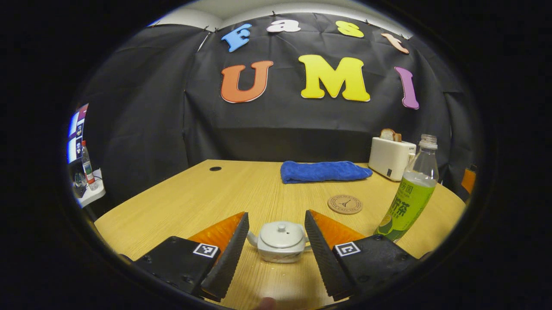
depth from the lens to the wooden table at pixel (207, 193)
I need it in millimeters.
Roughly 340 millimeters

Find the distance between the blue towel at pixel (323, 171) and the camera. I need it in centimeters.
Roughly 45.7 centimeters

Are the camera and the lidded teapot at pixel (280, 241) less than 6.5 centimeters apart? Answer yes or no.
No

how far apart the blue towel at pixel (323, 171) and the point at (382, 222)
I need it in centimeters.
Roughly 32.2 centimeters

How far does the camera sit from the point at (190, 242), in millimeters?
Roughly 63 millimeters

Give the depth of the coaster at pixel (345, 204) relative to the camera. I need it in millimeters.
Roughly 277 millimeters

